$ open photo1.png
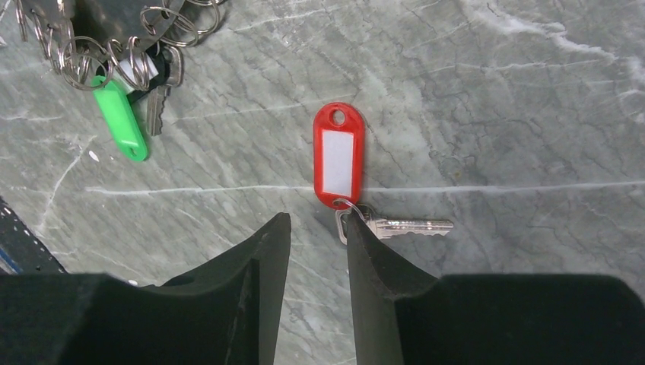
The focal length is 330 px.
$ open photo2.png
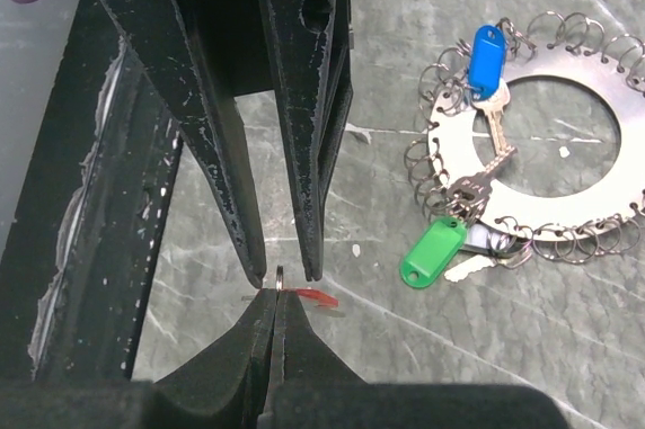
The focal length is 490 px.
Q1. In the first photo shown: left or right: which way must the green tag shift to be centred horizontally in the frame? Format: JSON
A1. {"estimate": "right"}

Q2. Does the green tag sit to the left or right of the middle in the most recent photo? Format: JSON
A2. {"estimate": "right"}

